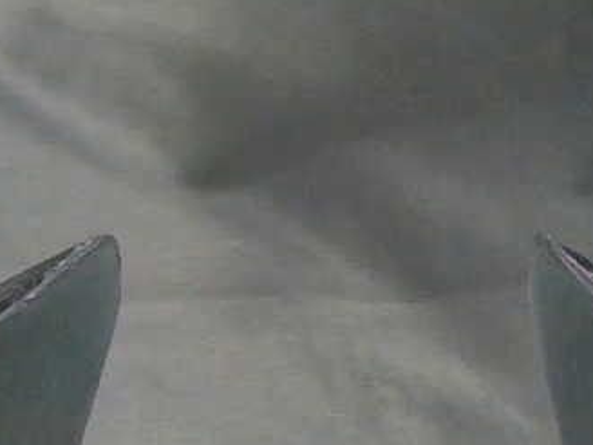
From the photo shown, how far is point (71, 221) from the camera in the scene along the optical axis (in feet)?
0.625

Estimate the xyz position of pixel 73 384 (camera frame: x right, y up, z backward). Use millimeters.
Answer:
(-39, -28, -131)

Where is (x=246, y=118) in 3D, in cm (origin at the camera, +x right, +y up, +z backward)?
(-1.2, 2.5, -16.8)

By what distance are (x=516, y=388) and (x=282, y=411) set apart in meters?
0.067

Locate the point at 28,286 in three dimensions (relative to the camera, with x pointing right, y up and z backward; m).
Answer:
(-0.042, -0.010, -0.116)

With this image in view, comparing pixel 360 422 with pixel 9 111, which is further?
pixel 360 422

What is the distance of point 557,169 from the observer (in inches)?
6.37

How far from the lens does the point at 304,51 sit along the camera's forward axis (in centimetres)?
15.8

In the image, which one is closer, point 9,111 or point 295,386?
point 9,111

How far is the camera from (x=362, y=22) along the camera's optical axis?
0.500 feet

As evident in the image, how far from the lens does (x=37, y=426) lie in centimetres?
11.7

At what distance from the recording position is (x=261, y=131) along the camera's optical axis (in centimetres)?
16.9

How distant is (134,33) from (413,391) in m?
0.120

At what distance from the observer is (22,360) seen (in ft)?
0.365

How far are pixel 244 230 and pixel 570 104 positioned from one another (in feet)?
0.278

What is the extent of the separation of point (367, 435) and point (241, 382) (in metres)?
0.040

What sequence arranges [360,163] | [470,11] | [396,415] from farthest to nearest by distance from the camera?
[396,415], [360,163], [470,11]

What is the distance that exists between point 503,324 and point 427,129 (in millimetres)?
59

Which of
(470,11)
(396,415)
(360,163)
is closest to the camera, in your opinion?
(470,11)

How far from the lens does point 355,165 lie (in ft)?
0.556

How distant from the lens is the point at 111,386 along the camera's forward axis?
0.713ft

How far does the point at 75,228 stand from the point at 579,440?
13.3cm

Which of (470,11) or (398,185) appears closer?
(470,11)
